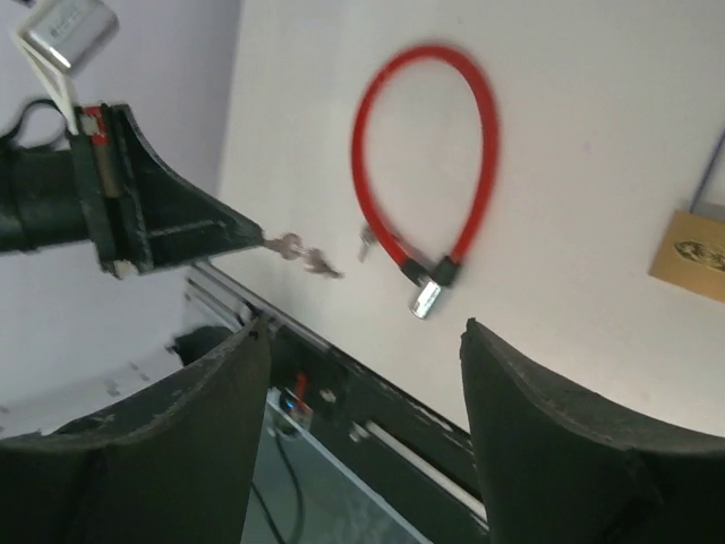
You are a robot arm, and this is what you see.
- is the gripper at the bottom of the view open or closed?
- it's open, with a clear gap between the two dark fingers.
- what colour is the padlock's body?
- brassy gold
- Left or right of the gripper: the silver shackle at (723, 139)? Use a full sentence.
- The lateral correction needed for the silver shackle at (723, 139) is to the right.
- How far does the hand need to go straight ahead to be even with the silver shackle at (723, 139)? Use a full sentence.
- The axial distance from the jaws to the silver shackle at (723, 139) is 6.6 inches.
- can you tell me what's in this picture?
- a gripper's dark fingers are over a pale tabletop with a red loop that has black ends and a silver piece, a brassy padlock at the right edge, and another dark robotic tool on the left.
